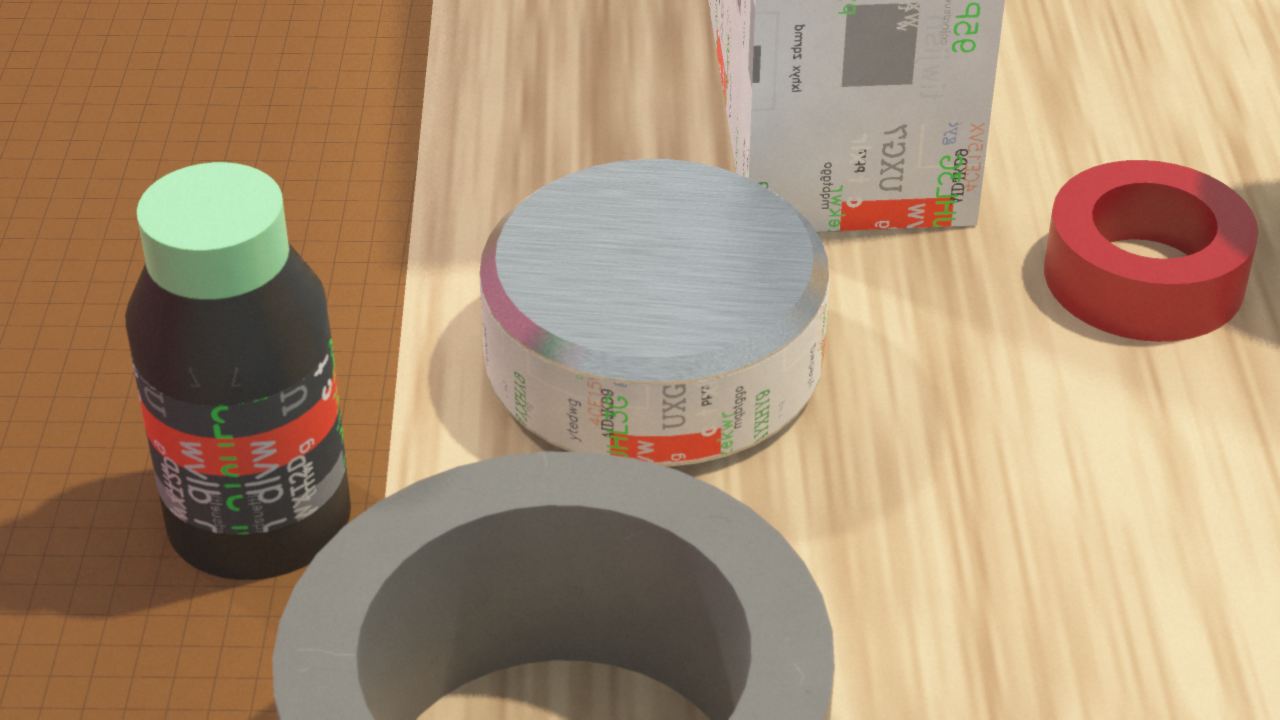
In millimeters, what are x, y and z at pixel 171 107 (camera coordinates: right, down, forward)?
(-136, -73, 654)

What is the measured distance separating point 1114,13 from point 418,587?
336 millimetres

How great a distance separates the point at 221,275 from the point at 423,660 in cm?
9.1

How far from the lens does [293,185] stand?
626 mm

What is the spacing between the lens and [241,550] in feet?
1.663

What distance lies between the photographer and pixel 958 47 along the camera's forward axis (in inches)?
22.51

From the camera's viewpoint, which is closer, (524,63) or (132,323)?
(132,323)

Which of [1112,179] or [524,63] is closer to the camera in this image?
[1112,179]

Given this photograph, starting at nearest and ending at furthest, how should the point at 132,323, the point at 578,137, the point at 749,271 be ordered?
1. the point at 132,323
2. the point at 749,271
3. the point at 578,137

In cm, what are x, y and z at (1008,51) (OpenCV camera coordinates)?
(11.0, -9.2, 67.5)

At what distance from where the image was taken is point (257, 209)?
0.469 meters

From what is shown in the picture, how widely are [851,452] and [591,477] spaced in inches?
3.82

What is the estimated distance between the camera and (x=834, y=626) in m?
0.502

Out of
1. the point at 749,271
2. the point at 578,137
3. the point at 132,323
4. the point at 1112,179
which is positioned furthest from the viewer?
the point at 578,137

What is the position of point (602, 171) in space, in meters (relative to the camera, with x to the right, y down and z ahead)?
(-0.009, -0.048, 0.571)

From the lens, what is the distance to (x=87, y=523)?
1.729 ft

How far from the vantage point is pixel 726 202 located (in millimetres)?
562

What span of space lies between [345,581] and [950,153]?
22.5 cm

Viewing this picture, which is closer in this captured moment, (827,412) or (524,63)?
(827,412)

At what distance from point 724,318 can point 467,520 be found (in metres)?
0.097

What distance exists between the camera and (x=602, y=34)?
0.682 metres

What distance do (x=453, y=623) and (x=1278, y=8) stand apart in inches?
14.17

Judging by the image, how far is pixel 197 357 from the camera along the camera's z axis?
471 mm
